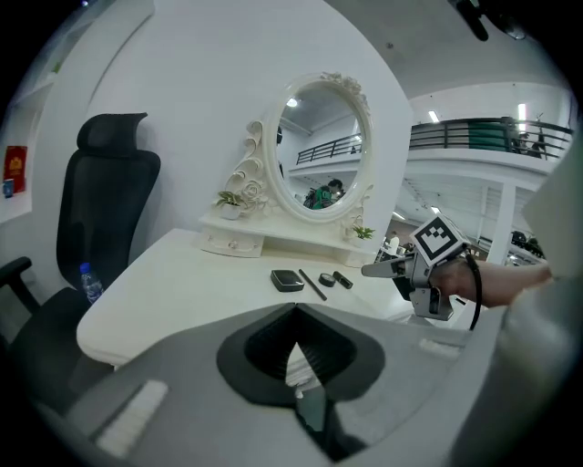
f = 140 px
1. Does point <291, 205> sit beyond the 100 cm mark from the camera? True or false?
False.
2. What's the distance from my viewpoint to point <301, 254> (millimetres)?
554 mm.
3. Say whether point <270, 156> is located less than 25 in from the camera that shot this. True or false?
True.
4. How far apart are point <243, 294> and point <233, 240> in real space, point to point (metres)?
0.159 m.
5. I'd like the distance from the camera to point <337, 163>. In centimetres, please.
401.7 cm.
